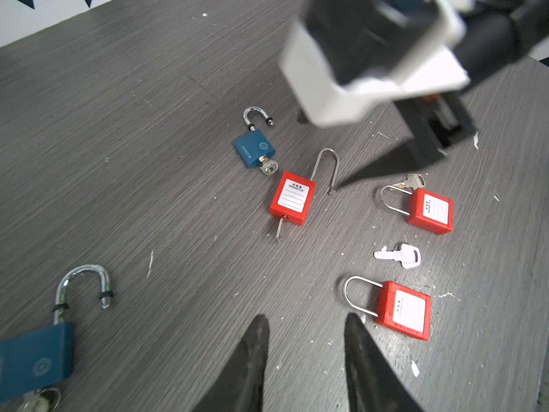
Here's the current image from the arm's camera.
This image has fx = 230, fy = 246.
### If every pixel's y is replaced by the image height minus y, which side of the red padlock @ (x=402, y=312) does the blue padlock @ (x=32, y=364) land on, left or right?
left

### Suppose the robot wants the shackle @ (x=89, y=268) dead centre in its view. Should it rotate the camera left or right?
left

### Which side of the red padlock @ (x=402, y=312) is the blue padlock @ (x=32, y=364) not on, left or right?
right

### Of the two ends of the x-interval covering the key @ (x=407, y=255) and the shackle, which, left or right, is set by the key @ (x=407, y=255)?
right

